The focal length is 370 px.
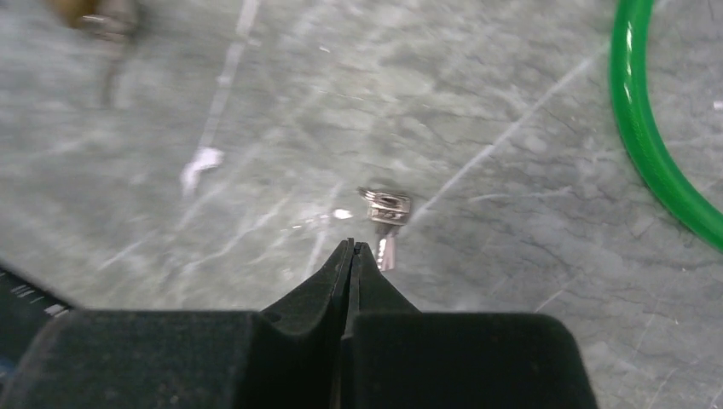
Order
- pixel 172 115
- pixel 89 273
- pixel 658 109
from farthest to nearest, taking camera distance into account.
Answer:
pixel 89 273
pixel 172 115
pixel 658 109

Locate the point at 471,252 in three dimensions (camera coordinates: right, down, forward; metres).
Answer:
(0.051, 0.025, 0.184)

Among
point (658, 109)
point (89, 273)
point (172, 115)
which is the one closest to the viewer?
point (658, 109)

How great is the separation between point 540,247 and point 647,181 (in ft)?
0.172

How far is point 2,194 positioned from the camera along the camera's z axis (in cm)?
23.0

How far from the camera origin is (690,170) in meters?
0.161

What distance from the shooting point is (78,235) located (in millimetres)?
225

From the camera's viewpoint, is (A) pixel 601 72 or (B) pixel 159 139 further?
(B) pixel 159 139

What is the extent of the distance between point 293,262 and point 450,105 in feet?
0.378

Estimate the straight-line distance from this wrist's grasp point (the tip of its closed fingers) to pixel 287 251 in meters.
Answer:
0.065

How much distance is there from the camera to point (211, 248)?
21.0 centimetres

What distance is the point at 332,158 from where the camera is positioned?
188 millimetres

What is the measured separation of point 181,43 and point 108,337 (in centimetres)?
20.1

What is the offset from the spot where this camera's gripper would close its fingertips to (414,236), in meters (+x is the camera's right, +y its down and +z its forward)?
(0.029, -0.002, 0.038)

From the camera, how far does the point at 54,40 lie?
205 mm

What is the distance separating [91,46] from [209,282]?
0.146 metres

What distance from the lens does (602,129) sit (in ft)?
0.539

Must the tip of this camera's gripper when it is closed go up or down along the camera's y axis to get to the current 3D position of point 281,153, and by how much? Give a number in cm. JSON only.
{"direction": "up", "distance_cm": 4.4}

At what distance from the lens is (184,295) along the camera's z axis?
0.219 m

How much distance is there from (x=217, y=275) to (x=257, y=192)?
0.184 feet

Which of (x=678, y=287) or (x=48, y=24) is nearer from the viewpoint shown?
(x=678, y=287)

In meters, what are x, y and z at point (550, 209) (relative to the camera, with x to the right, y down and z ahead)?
(0.086, 0.003, 0.174)

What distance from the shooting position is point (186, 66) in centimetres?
19.4

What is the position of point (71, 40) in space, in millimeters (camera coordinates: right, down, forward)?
(-165, -90, 203)

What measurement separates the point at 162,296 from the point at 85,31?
0.155 metres

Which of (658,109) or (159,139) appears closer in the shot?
(658,109)

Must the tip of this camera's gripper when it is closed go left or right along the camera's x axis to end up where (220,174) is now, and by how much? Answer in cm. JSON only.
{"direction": "left", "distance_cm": 7.5}
